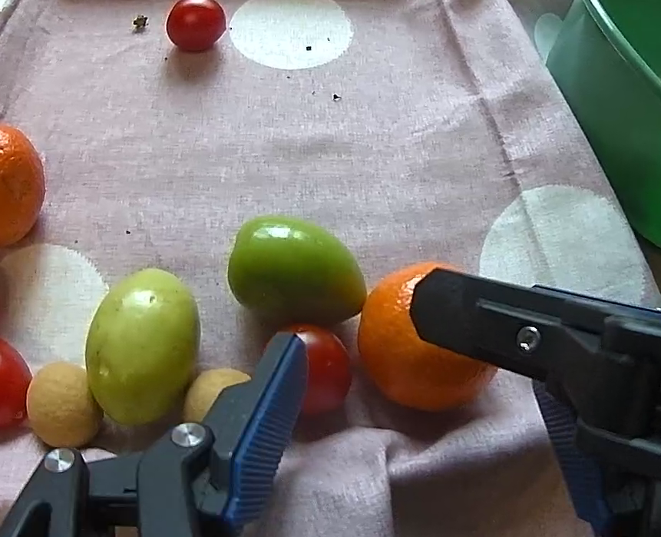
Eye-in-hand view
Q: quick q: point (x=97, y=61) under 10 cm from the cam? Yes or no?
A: no
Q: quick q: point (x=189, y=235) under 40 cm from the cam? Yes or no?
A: yes
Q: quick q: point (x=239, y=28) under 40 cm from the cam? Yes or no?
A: yes
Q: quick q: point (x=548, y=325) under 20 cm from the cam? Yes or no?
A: yes
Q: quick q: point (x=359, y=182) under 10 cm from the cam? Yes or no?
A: no
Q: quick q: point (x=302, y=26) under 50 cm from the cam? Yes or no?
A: yes
